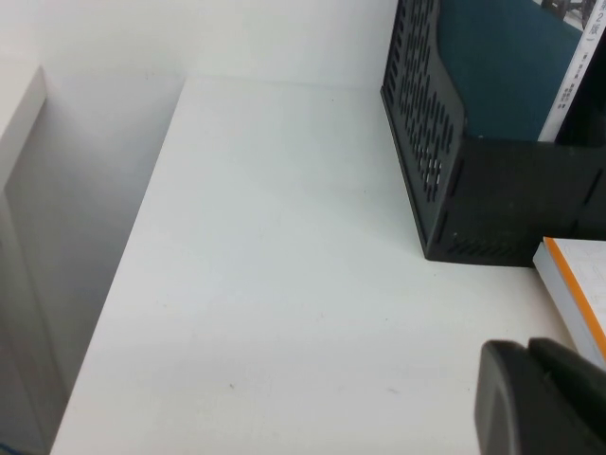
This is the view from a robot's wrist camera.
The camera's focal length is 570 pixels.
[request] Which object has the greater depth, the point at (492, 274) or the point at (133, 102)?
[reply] The point at (133, 102)
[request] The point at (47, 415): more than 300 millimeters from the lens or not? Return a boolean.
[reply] True
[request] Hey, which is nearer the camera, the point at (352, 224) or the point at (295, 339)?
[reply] The point at (295, 339)
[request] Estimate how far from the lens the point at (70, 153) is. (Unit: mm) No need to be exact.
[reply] Approximately 618 millimeters
